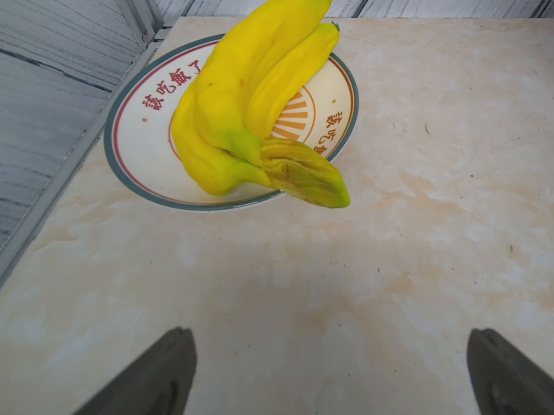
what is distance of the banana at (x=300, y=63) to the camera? It's about 0.243 meters away.
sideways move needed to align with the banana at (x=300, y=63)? Maybe 0.017 meters to the left.
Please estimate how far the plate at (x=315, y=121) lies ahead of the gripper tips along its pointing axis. Something like 0.175 meters.
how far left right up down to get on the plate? Translate 0.004 meters to the left and 0.010 meters up.
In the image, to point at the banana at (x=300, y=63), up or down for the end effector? Go up.
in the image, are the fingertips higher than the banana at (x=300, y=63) No.
